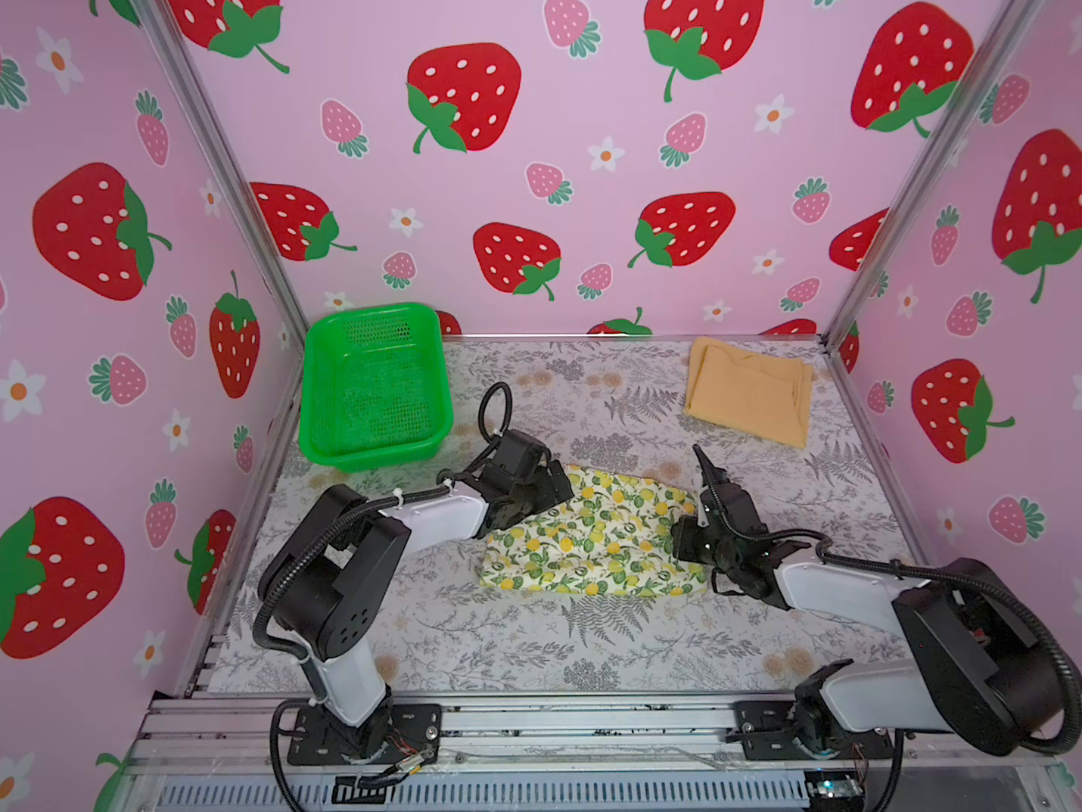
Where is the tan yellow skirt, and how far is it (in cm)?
(769, 396), 112.0 cm
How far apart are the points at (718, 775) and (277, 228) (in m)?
1.149
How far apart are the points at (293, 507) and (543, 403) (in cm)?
50.4
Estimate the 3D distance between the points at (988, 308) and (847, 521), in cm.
40.0
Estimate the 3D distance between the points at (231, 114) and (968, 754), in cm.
143.4
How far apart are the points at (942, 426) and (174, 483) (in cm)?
123.7
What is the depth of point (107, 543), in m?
0.705
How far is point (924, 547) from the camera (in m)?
0.976
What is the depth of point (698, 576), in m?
0.859
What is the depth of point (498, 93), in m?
0.878
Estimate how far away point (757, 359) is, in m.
1.199
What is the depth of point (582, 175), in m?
0.983
